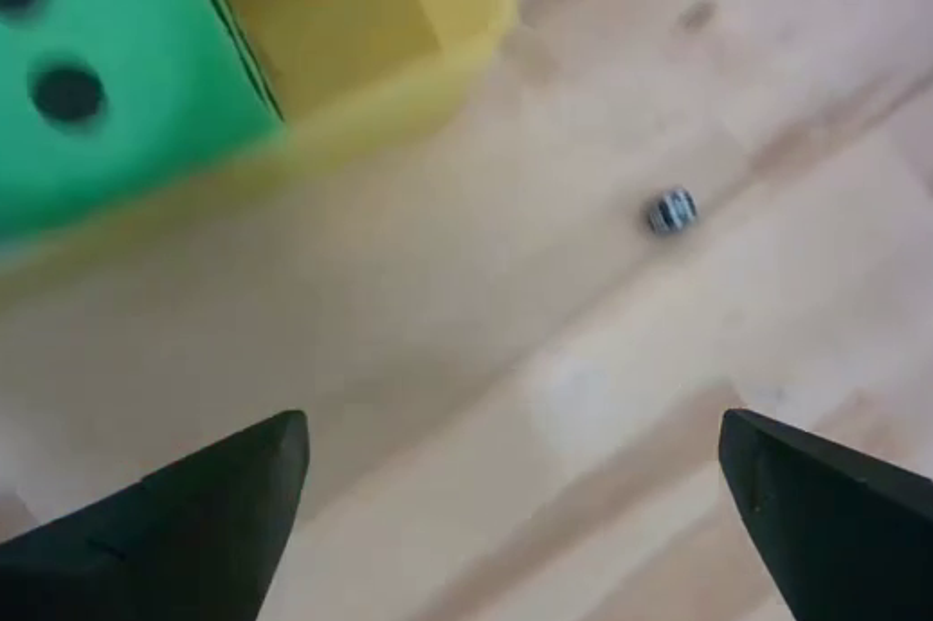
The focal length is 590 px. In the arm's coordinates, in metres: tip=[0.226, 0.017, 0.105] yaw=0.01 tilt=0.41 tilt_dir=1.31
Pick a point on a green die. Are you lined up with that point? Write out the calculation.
Green die: at (69, 99)
Going straight down, the gripper lands at: (456, 393)
Error right in the picture: about -0.101 m
Error up in the picture: about 0.076 m
Picture right, in the arm's axes = (cos(yaw), sin(yaw)) = (cos(0.01), sin(0.01)) = (1.000, 0.010)
Picture up, in the arm's axes = (-sin(yaw), cos(yaw)) = (-0.010, 1.000)
Move = error right * picture right + error up * picture up = -0.101 * (1.000, 0.010) + 0.076 * (-0.010, 1.000) = (-0.102, 0.075) m
New position = tip + move = (0.226, 0.017) + (-0.102, 0.075) = (0.124, 0.092) m
Distance to move = sqrt((-0.102)^2 + 0.075^2) = 0.127 m
Lined up (within 0.02 m)? 0.127 >= 0.02, so no
